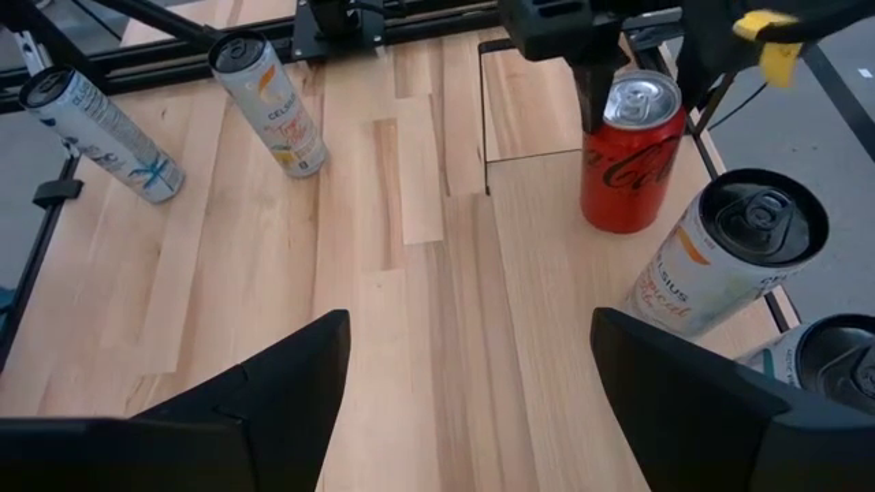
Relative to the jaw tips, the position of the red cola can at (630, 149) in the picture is higher.
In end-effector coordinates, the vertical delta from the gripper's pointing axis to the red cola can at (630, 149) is 0.5 inches up.
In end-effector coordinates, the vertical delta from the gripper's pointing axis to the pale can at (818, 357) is 2.1 inches down.
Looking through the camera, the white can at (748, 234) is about 8.4 inches away.
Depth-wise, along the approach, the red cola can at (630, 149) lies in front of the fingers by 7.9 inches.
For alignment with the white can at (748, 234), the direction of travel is right.
